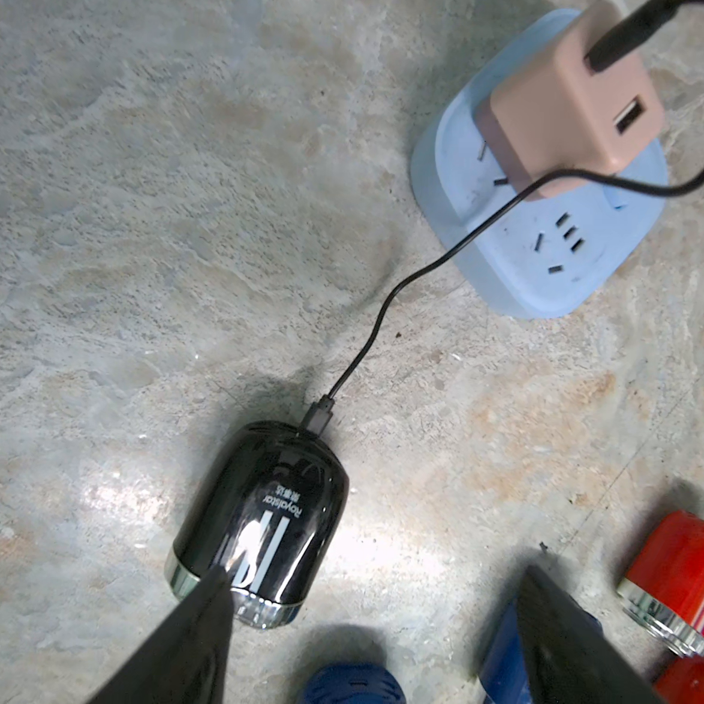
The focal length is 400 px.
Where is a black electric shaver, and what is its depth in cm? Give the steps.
Pixel: (259, 525)
Edge pixels: (205, 482), (331, 536)
Size in the image = √((331 − 205)² + (536 − 482)²) = 137 px
Real size ≈ 5.2 cm
Distance = focal length × real size ÷ size in the image = 400 × 5.2 ÷ 137 = 15.2 cm
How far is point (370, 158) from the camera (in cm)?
17.4
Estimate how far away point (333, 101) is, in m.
0.167
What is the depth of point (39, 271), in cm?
14.7
